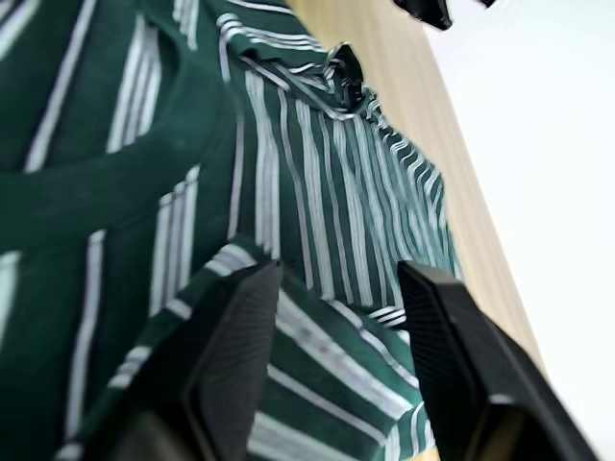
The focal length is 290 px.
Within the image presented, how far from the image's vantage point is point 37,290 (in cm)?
8.2

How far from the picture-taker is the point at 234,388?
68mm

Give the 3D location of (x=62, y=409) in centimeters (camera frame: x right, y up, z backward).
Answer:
(-6.7, -4.4, -7.8)

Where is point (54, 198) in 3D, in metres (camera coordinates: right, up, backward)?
(-0.079, 0.015, -0.090)

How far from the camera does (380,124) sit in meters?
0.310

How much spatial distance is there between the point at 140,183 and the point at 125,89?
0.041m

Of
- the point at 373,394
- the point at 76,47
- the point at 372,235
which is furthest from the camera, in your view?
the point at 372,235

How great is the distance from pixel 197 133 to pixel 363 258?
0.429 feet

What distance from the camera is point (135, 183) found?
0.347ft

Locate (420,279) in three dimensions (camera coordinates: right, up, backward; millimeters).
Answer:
(30, -9, -80)

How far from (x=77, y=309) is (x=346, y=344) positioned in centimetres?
10.6

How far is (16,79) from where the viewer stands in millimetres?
90

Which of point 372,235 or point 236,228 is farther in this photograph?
point 372,235

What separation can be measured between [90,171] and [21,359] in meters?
0.060

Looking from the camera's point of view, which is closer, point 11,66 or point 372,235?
point 11,66

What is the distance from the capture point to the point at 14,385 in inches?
2.86

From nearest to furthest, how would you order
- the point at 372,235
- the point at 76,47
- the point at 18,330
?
1. the point at 18,330
2. the point at 76,47
3. the point at 372,235

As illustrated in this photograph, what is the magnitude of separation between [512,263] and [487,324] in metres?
0.665

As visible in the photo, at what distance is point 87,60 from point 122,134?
0.098ft

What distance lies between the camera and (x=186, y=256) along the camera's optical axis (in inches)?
4.33

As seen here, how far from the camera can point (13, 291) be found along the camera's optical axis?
3.08 inches

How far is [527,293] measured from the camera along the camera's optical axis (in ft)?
1.948

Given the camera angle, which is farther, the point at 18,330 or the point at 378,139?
the point at 378,139
